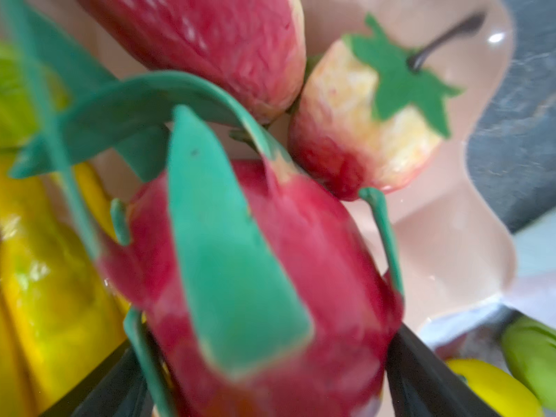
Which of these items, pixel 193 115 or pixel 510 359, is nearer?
pixel 193 115

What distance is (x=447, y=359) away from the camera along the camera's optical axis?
8.40 inches

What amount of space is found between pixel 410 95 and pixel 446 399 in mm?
85

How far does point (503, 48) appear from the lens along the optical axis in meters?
0.152

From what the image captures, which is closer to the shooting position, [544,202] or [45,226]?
[45,226]

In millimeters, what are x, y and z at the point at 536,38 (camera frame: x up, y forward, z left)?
(105, 154, -169)

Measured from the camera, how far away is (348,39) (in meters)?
0.080

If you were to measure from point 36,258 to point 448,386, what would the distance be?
0.162 meters

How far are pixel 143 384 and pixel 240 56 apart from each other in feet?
0.360

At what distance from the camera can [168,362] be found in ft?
0.208

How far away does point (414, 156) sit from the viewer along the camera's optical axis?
8.8cm

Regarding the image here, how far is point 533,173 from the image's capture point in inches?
7.07

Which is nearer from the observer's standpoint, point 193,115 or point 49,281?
point 193,115

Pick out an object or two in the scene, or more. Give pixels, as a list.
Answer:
- red fruit (295,270)

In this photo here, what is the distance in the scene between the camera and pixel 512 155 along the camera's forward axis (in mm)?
173

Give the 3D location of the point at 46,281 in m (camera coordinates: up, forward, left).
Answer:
(-0.031, 0.103, 0.105)

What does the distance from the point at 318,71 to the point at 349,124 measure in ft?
0.072

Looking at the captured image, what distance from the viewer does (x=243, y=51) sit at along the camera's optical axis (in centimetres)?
7.3
